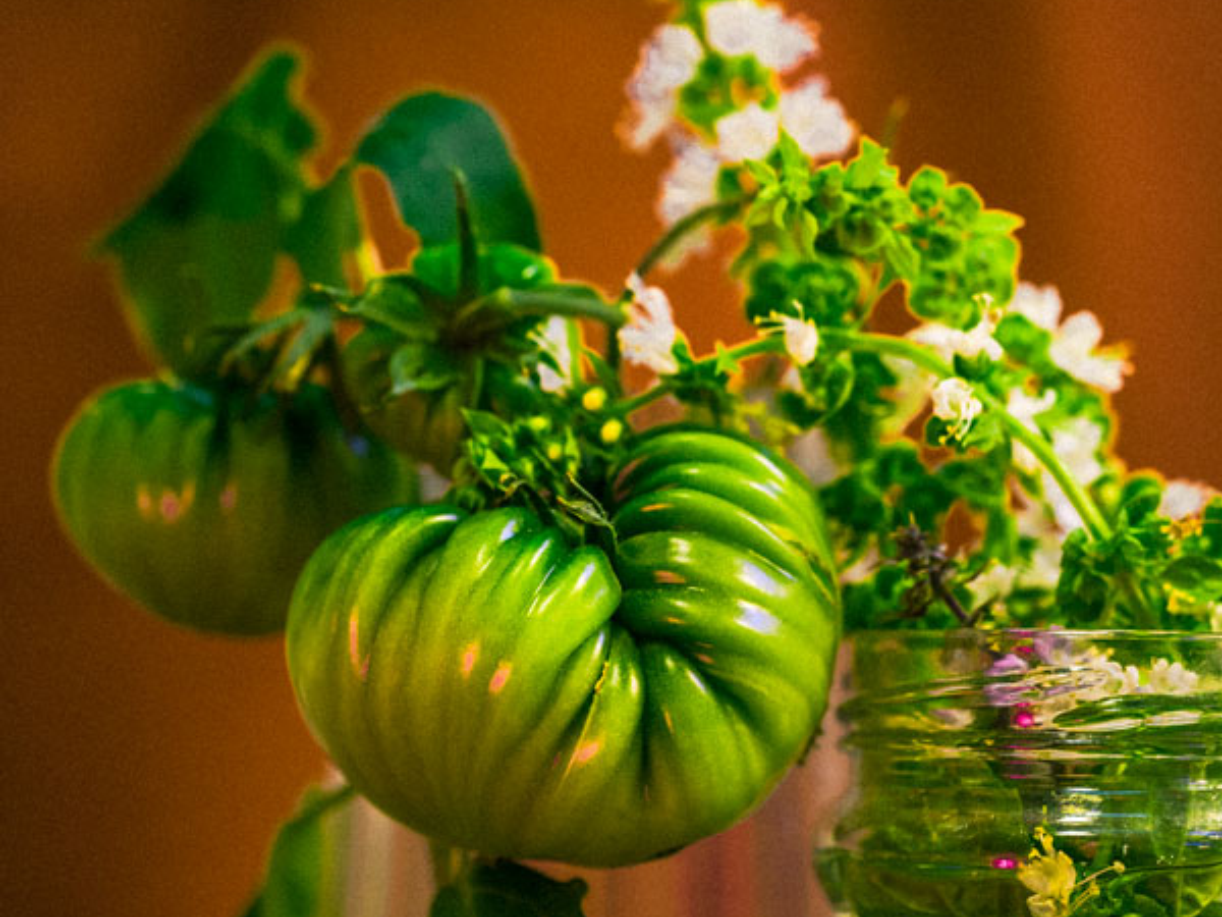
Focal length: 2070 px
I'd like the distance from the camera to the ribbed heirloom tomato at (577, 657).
246 mm

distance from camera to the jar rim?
253 mm

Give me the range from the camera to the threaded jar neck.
253 mm

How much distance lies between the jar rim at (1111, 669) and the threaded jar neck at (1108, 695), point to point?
3 mm

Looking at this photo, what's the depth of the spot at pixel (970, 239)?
284 mm

